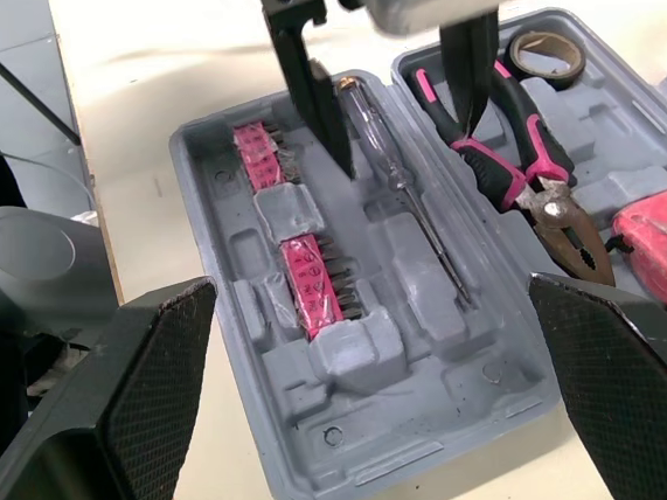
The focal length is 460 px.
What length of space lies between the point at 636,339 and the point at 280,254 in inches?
6.12

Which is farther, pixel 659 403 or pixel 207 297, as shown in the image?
pixel 207 297

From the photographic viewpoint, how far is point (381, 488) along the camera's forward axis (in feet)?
0.504

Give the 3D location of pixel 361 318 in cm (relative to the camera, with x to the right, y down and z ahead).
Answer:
(1.2, 2.9, 19.2)

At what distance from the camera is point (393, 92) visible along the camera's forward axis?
0.246m

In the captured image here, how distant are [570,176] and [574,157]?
1.0 cm

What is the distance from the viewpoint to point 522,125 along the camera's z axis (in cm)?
23.0

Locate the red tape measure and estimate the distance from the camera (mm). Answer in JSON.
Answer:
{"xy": [659, 236], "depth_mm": 191}

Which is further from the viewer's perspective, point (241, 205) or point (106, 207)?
point (106, 207)

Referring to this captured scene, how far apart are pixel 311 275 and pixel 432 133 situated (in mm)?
97

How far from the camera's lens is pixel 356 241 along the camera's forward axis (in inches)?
8.62

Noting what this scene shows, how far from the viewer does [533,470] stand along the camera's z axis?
172 millimetres

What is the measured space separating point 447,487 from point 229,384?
10.2 cm

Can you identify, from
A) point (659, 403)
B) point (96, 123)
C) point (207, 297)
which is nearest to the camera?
point (659, 403)

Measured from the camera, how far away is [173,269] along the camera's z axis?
0.271 metres

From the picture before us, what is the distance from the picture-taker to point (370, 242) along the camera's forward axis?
0.219 metres

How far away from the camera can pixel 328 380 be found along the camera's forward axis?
180 millimetres

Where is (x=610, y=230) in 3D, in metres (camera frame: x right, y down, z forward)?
(0.128, -0.009, 0.210)

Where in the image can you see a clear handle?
(395, 172)
